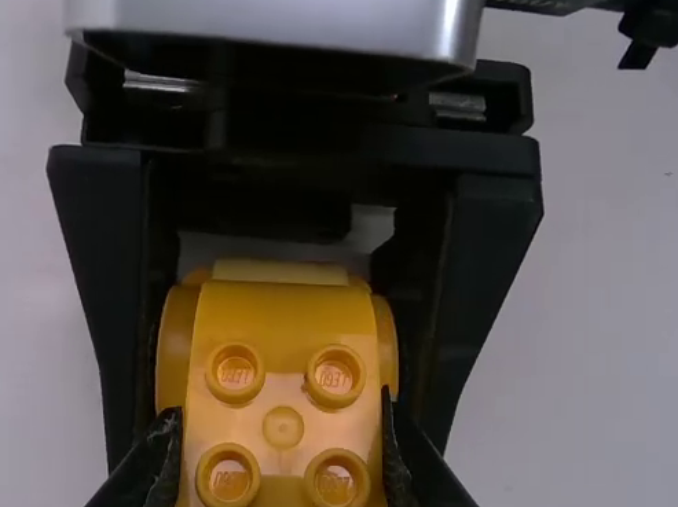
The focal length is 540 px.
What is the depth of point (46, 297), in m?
0.160
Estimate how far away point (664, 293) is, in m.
0.171
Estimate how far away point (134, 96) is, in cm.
11.5
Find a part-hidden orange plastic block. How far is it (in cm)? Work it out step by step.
Pixel: (279, 351)
Endpoints: (184, 415), (380, 415)
Apparent size = 380 - 184 = 196 px
True size ~ 3.2 cm
Distance = focal length * true size / apparent size = 540 * 3.2 / 196 = 8.8 cm
